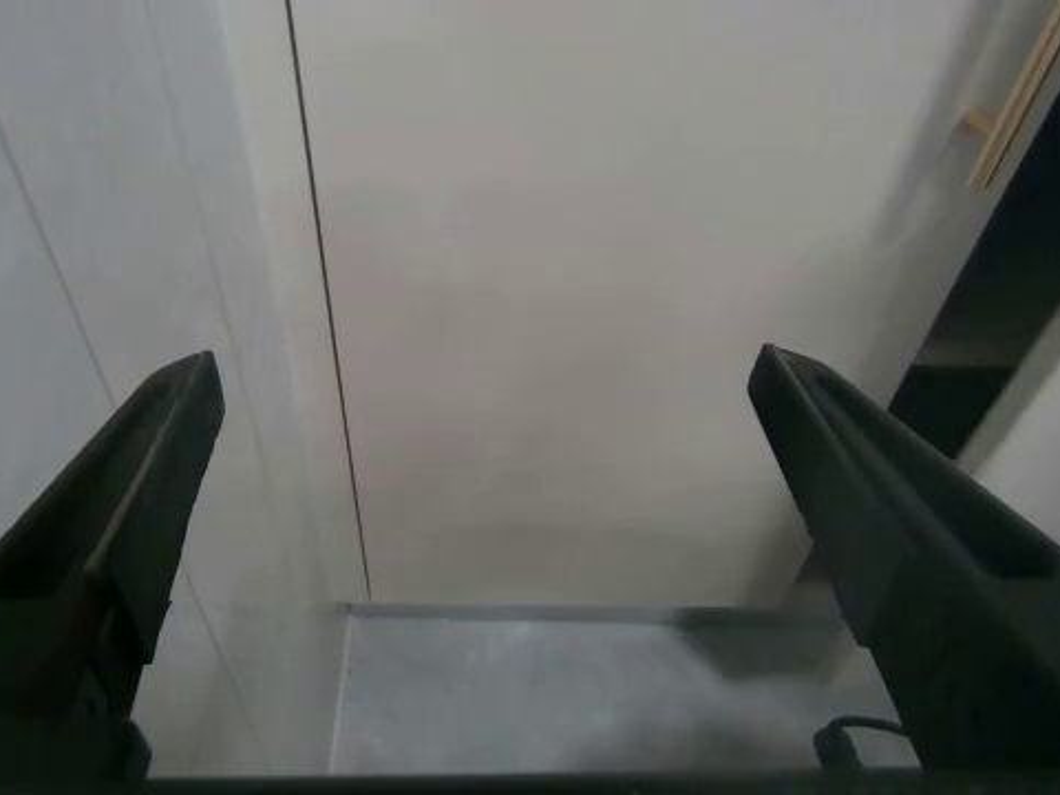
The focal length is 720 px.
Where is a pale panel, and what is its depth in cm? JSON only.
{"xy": [617, 288], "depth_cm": 44.7}
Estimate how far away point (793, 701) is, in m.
0.708
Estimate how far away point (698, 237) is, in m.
0.422
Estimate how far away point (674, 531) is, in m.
0.622
